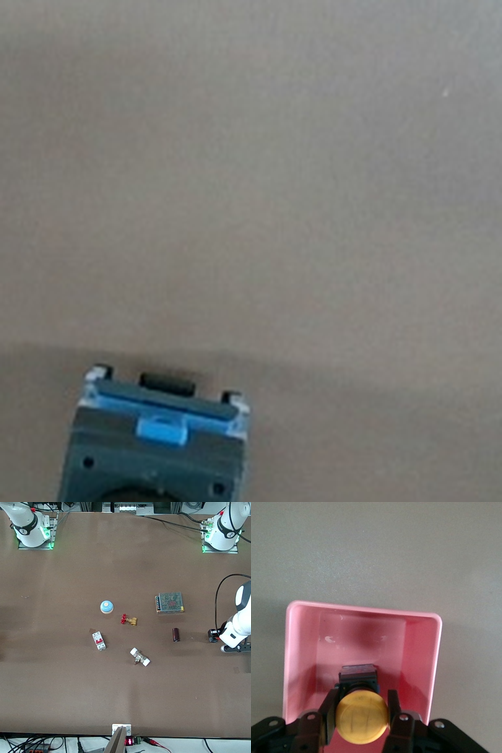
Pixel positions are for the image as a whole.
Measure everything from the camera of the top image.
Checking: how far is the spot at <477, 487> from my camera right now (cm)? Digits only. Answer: 22.5
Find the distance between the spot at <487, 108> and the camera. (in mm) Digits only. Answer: 204
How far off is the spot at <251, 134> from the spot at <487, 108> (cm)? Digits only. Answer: 4.8
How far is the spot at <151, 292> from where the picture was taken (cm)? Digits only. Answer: 20.5
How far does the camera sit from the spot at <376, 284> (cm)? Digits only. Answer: 21.0
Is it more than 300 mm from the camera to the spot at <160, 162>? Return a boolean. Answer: false
